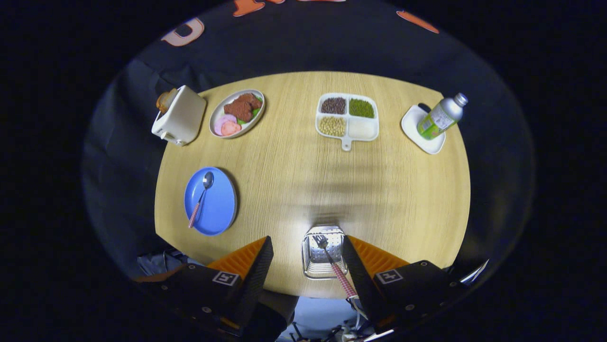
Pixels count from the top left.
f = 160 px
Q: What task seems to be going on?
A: Handling a fork at a small tray
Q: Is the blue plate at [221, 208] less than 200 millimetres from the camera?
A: No.
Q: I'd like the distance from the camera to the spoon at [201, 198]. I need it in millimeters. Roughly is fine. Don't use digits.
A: Three hundred seventy millimetres.
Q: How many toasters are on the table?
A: One
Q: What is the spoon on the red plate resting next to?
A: The plate under the spoon is blue, not red
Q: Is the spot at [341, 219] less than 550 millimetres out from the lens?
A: Yes.
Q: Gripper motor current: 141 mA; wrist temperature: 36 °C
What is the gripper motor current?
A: 141 mA
